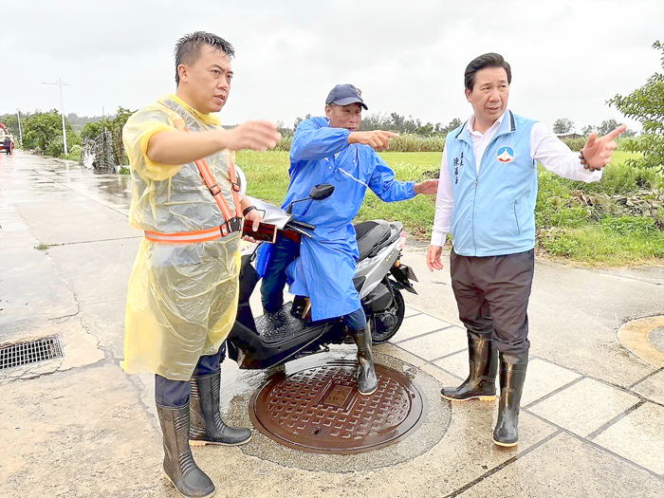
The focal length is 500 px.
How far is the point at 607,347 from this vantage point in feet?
11.5

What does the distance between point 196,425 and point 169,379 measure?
460 millimetres

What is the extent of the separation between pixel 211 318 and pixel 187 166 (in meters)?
0.67

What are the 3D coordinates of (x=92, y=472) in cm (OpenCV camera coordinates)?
(-105, 99, 220)

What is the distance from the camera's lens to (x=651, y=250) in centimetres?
621

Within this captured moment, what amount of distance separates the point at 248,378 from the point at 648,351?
8.92ft

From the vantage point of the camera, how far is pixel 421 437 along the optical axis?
97.6 inches

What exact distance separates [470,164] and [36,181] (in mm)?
16239

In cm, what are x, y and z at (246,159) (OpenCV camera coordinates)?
(-341, -354, 1983)

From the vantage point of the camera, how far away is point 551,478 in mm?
2145

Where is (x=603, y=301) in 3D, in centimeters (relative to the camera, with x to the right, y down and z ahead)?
(245, 47, 449)

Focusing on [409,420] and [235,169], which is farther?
[409,420]

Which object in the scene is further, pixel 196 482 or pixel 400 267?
pixel 400 267

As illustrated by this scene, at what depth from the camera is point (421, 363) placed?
3.26 meters

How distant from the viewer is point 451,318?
4.04m

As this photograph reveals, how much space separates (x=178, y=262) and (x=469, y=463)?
157cm

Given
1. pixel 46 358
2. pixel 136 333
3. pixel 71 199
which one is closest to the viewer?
pixel 136 333

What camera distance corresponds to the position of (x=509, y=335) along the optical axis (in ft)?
7.95

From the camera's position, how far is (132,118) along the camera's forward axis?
5.83 ft

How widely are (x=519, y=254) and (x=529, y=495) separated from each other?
41.4 inches

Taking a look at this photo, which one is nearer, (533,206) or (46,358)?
(533,206)

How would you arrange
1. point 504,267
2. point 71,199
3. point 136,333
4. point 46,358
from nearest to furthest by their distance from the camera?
point 136,333 → point 504,267 → point 46,358 → point 71,199

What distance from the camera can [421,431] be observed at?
254 centimetres
